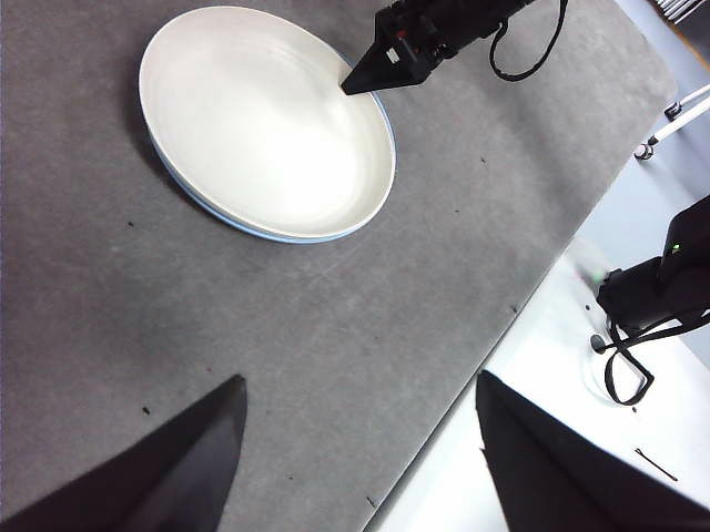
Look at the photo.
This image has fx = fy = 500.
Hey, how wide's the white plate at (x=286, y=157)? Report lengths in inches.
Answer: roughly 8.1in
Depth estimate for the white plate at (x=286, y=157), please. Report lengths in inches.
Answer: roughly 16.2in
